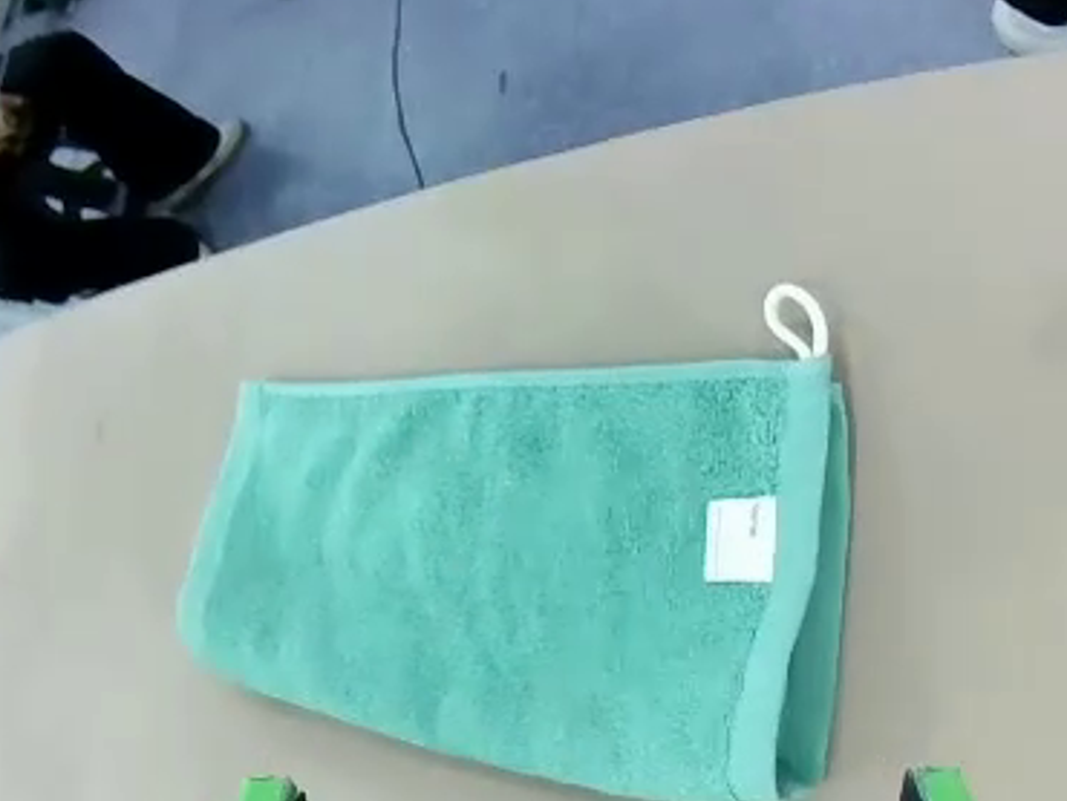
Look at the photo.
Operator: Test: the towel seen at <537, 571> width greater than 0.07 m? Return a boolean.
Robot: true
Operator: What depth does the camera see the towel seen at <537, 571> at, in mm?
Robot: roughly 444 mm
